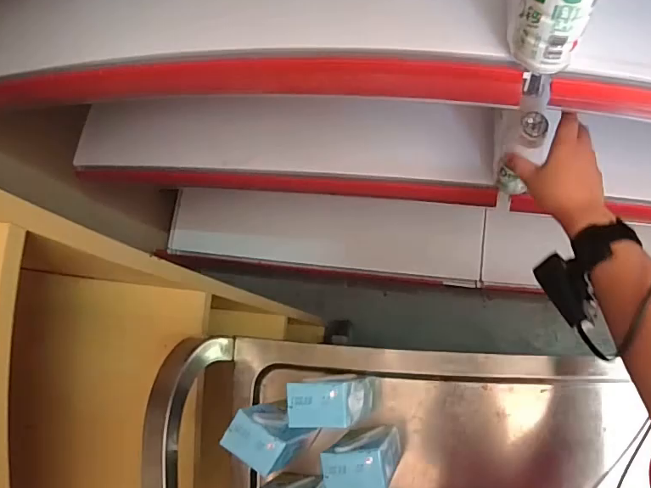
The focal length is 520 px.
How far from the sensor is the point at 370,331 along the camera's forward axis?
1.188 metres

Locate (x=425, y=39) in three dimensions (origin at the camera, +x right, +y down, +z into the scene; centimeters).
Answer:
(7.4, -16.4, 38.9)

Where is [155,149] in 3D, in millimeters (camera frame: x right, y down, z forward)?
(-267, -142, 769)

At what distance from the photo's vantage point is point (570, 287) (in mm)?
405

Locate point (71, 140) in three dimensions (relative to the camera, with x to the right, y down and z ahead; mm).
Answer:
(-434, -167, 790)

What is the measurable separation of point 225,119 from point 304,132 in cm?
12.0

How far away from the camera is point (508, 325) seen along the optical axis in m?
1.148

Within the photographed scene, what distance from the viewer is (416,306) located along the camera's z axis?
1.172 meters

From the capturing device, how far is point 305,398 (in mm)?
402

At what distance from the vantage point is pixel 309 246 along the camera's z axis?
3.627 feet

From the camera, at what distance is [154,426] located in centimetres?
40.4

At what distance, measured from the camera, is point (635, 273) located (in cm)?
33.6

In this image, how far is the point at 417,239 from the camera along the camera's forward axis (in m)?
1.062
